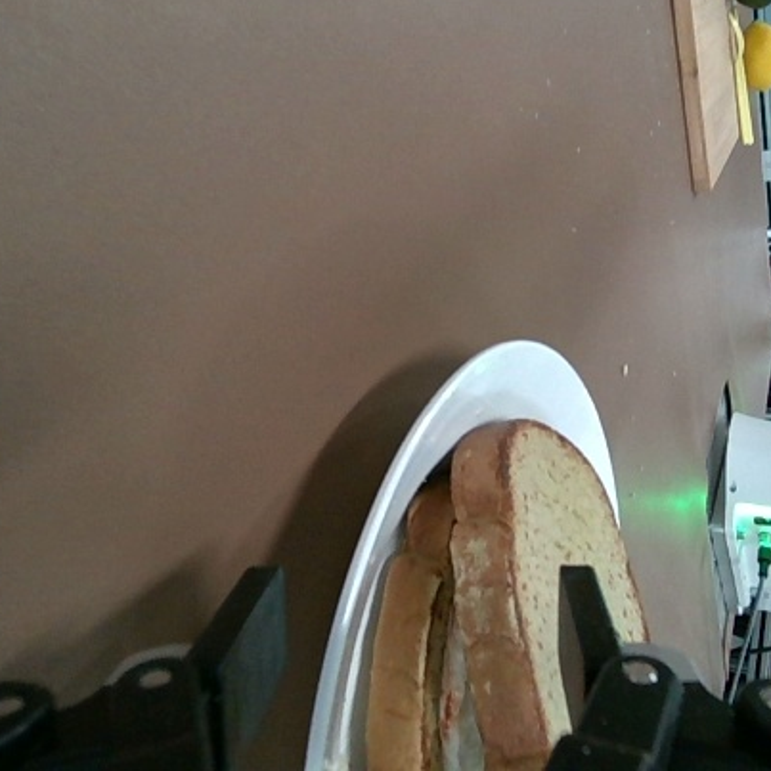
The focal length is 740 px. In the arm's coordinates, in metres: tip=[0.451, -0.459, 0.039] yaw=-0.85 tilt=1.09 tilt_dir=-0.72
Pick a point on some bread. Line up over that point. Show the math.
Bread: pixel (416, 607)
Spot straight below the gripper: (366, 591)
Gap right in the picture ~ 0.038 m
Gap up in the picture ~ -0.017 m
Picture right, in the arm's axes = (cos(yaw), sin(yaw)) = (cos(-0.85), sin(-0.85)) = (0.660, -0.751)
Picture up, in the arm's axes = (-sin(yaw), cos(yaw)) = (0.751, 0.660)
Move = gap right * picture right + gap up * picture up = 0.038 * (0.660, -0.751) + (-0.017) * (0.751, 0.660) = (0.012, -0.040) m
New position = tip + move = (0.451, -0.459) + (0.012, -0.040) = (0.463, -0.499) m
Length of the move = sqrt(0.012**2 + (-0.040)**2) = 0.042 m
Lined up before moving (within 0.02 m)? 0.042 >= 0.02, so no
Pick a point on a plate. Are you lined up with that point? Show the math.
Plate: pixel (513, 379)
Spot straight below the gripper: (366, 591)
Gap right in the picture ~ 0.089 m
Gap up in the picture ~ 0.044 m
Picture right, in the arm's axes = (cos(yaw), sin(yaw)) = (cos(-0.85), sin(-0.85)) = (0.660, -0.751)
Picture up, in the arm's axes = (-sin(yaw), cos(yaw)) = (0.751, 0.660)
Move = gap right * picture right + gap up * picture up = 0.089 * (0.660, -0.751) + 0.044 * (0.751, 0.660) = (0.092, -0.038) m
New position = tip + move = (0.451, -0.459) + (0.092, -0.038) = (0.543, -0.497) m
Length of the move = sqrt(0.092**2 + (-0.038)**2) = 0.100 m
Lined up (within 0.02 m)? 0.100 >= 0.02, so no
